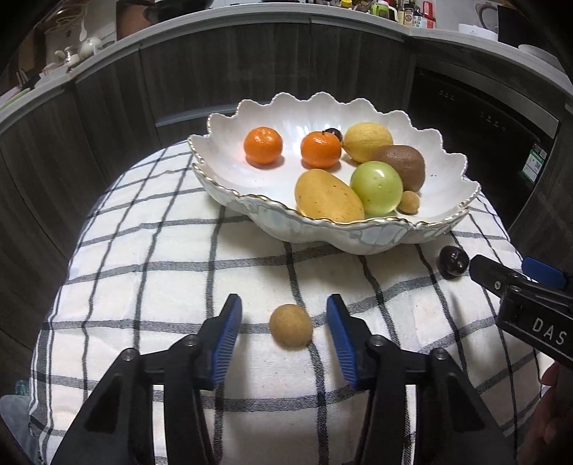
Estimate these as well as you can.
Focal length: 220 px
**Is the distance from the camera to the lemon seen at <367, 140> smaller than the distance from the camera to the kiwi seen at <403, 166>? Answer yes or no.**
No

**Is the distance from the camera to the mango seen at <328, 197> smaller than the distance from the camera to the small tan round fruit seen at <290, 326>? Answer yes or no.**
No

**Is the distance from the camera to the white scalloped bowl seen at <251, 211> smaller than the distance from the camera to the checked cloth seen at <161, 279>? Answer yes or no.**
Yes

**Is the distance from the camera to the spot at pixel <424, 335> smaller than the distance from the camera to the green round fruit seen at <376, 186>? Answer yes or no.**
Yes

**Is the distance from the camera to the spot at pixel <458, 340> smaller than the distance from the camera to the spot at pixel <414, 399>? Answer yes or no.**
No

